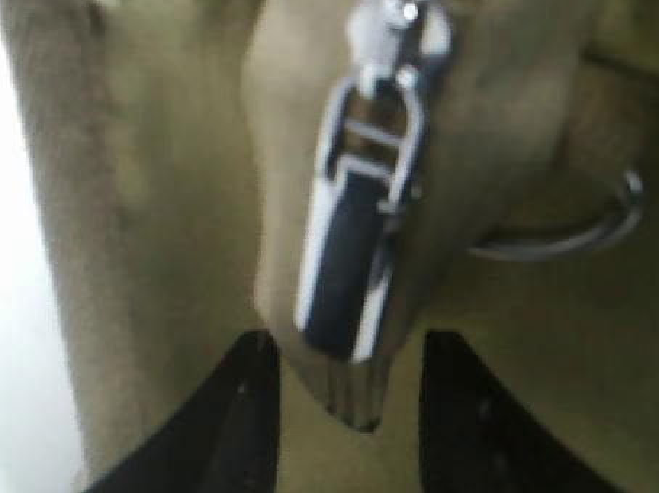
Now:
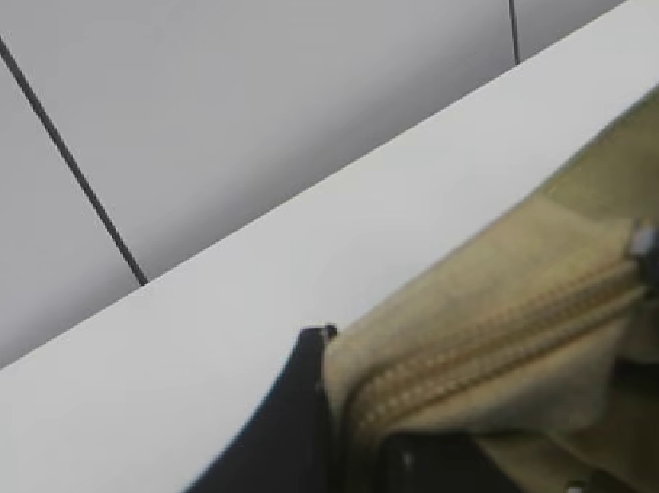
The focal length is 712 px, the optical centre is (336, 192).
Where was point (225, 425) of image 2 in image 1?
out of view
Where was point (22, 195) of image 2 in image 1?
out of view
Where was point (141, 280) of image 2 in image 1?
out of view
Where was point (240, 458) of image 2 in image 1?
on the gripper
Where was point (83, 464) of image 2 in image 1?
out of view
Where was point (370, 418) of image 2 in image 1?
on the gripper
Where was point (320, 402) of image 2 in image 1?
on the gripper
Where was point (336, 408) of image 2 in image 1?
on the gripper
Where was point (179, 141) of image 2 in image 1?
out of view
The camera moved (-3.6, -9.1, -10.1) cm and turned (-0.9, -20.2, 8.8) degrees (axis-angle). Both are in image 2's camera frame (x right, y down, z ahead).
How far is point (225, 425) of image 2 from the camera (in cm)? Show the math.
In image 1: out of view, so can't triangulate
Estimated depth ≈ 38.2 cm
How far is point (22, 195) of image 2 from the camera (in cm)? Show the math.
In image 1: out of view, so can't triangulate
Estimated depth ≈ 44.2 cm
